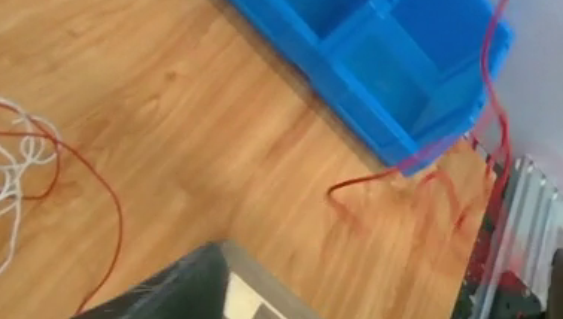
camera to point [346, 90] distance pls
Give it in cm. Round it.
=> 64 cm
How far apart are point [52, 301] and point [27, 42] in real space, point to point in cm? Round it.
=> 20 cm
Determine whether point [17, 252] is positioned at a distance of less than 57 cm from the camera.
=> yes
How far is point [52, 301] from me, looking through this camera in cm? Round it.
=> 45 cm
